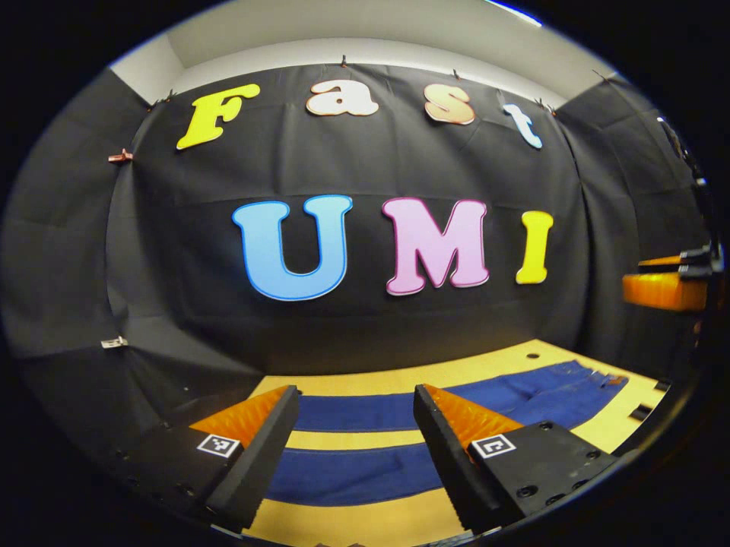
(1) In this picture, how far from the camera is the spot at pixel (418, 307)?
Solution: 70.3 centimeters
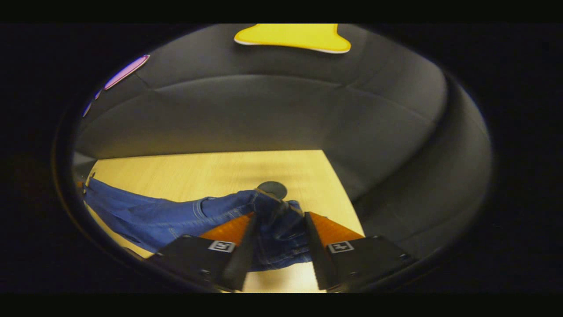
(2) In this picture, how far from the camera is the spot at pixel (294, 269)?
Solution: 16.6 centimeters
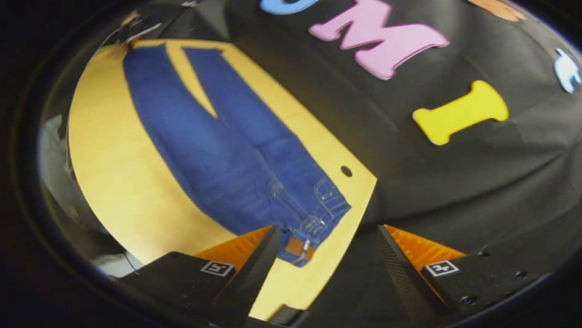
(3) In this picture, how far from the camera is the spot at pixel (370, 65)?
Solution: 44.4 centimeters
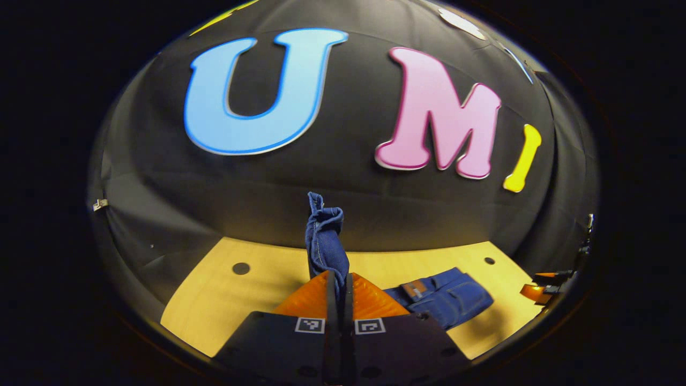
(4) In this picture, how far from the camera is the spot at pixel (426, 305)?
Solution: 27.9 centimeters
